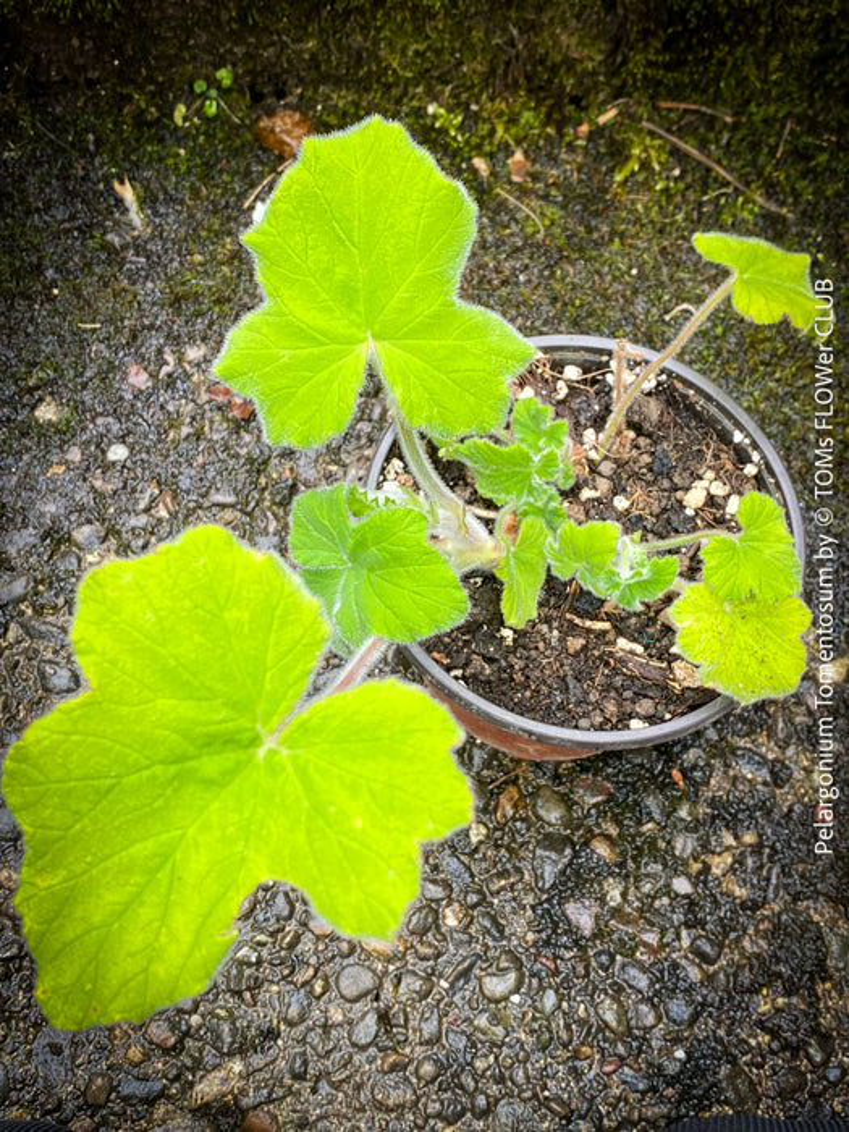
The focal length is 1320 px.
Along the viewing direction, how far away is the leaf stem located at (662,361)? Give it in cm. roughly 34.5 centimeters
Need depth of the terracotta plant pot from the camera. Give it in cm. roughly 34.6 centimeters
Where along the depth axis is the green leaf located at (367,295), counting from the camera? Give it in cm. roughly 30.3 centimeters
